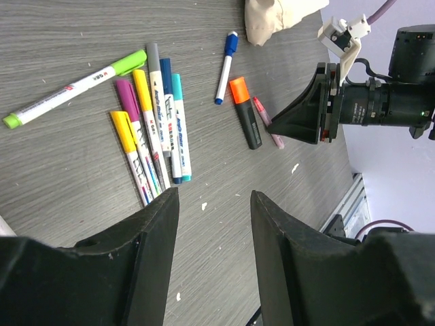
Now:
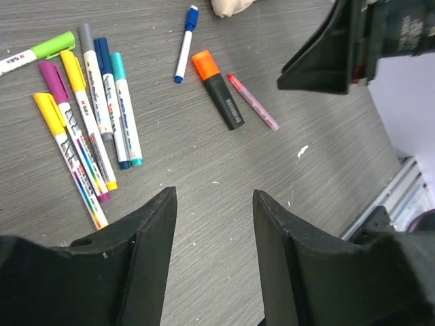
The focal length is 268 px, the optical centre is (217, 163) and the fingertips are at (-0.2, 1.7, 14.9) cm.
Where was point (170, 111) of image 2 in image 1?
[210, 130]
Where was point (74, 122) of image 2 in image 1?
[144, 140]
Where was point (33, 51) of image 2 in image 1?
[114, 69]
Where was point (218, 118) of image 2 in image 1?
[242, 138]
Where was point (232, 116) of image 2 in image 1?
[254, 138]
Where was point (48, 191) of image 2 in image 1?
[118, 203]
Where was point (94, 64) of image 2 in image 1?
[159, 84]
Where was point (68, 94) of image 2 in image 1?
[138, 112]
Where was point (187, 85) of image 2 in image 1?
[223, 106]
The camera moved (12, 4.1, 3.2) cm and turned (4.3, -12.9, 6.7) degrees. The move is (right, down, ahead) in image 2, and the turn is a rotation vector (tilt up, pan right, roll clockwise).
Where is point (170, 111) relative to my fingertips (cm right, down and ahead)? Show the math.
Same point in image 1: (210, 130)
Lens distortion: small
Without the rotation = (210, 130) rotated by (-4.3, 12.9, -6.7) degrees = (268, 147)
Disparity in x = 268 - 170 = 98 px
Pixels from centre = 268 - 217 = 51 px
Depth = (focal length × move right - pixels from centre × move ahead) / disparity = (268 × 12 - 51 × 3.2) / 98 = (3216 - 163.2) / 98 = 3052.8 / 98 = 31.2 cm
Right of the camera = (x - centre x) × depth / focal length = (170 - 217) × 31.2 / 268 = -5.5 cm
Down from the camera = (y - centre y) × depth / focal length = (111 - 163) × 31.2 / 268 = -6.1 cm
Offset = (right, down, depth) - fingertips = (-5.5, -6.1, 31.2) - (-0.2, 1.7, 14.9) = (-5.3, -7.8, 16.3) cm
Would the fingertips close on that exact spot? no
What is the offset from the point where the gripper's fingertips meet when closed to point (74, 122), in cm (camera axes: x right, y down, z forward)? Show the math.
Same point in image 1: (144, 140)
Lens distortion: small
Without the rotation = (144, 140) rotated by (-4.3, 12.9, -6.7) degrees = (205, 166)
Disparity in x = 205 - 74 = 131 px
Pixels from centre = 205 - 217 = -12 px
Depth = (focal length × move right - pixels from centre × move ahead) / disparity = (268 × 12 - (-12) × 3.2) / 131 = (3216 - (-38.4)) / 131 = 3254.4 / 131 = 24.8 cm
Right of the camera ≈ -13.4 cm
Down from the camera ≈ -3.9 cm
Offset = (right, down, depth) - fingertips = (-13.4, -3.9, 24.8) - (-0.2, 1.7, 14.9) = (-13.2, -5.6, 9.9) cm
Would the fingertips close on that exact spot? no
